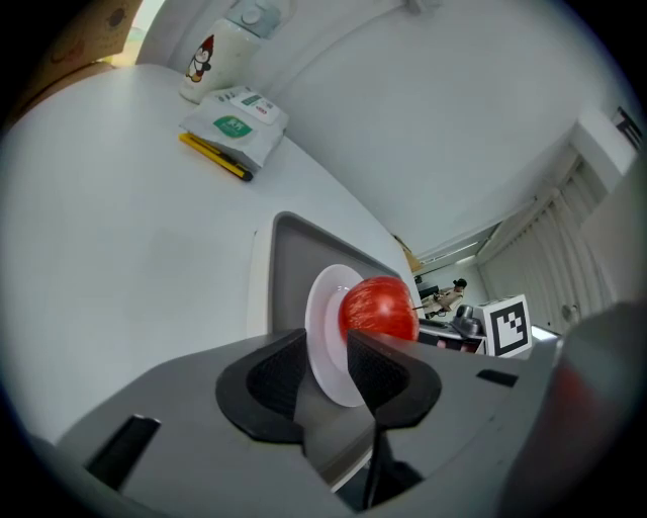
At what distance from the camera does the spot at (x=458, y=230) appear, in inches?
Maybe 44.9 inches.

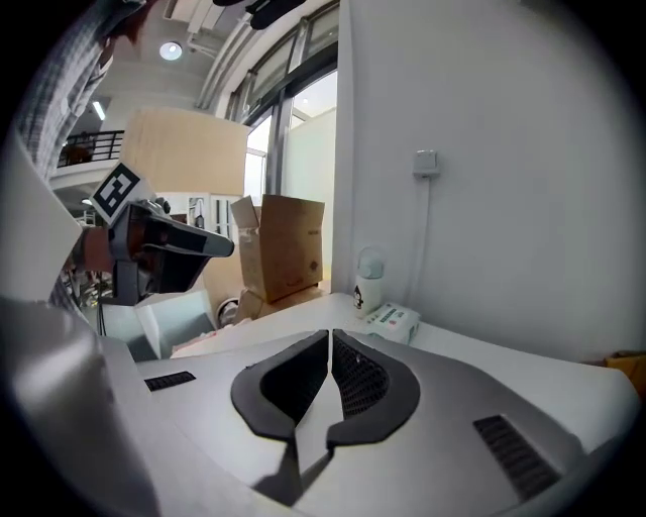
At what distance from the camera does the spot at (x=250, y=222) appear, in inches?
Maybe 21.7 inches.

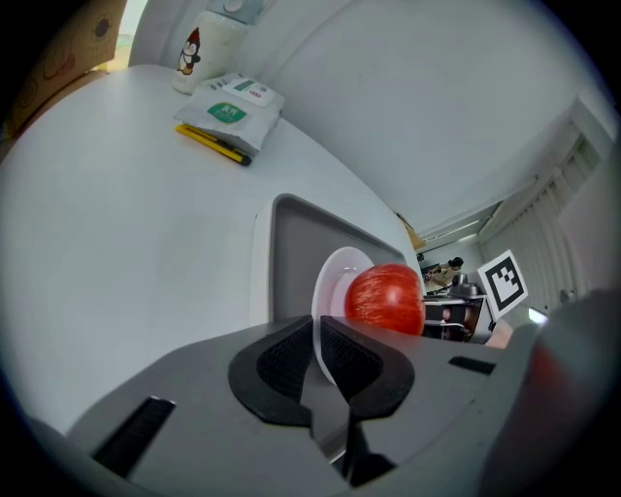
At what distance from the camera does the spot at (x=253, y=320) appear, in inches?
Maybe 3.8 inches.

